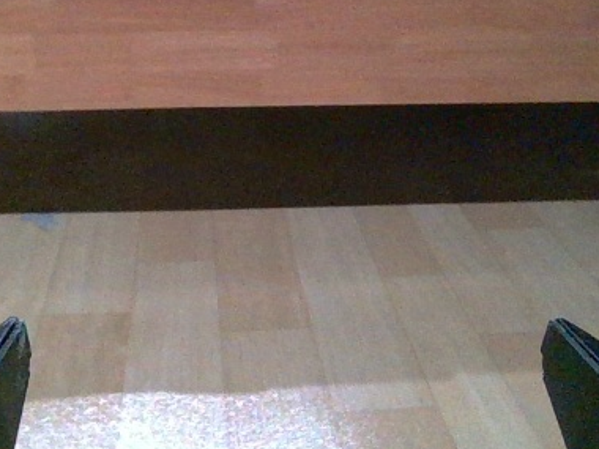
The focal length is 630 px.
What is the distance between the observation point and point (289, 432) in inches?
29.51

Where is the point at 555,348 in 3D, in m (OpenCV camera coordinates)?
(0.040, 0.019, 0.104)

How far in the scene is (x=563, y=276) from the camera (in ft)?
3.38

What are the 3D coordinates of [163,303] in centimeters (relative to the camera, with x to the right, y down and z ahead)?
(-20.4, 11.7, 92.4)

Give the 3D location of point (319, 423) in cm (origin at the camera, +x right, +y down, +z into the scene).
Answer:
(2.2, 23.8, 76.7)

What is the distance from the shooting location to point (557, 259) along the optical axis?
41.98 inches

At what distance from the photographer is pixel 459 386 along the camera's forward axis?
0.83 meters

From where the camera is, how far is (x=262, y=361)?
84.6 cm

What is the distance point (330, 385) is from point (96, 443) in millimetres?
297

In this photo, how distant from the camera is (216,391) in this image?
31.31 inches

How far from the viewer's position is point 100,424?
0.73 meters

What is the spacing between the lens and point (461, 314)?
94.9 centimetres

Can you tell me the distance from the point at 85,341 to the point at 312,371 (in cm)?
31.3

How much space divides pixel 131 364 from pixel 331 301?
30.9 centimetres

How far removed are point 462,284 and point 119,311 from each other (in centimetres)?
52.4

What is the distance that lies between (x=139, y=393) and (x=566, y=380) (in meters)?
0.75

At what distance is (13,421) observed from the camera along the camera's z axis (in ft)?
0.30

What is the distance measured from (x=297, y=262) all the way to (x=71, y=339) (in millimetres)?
369
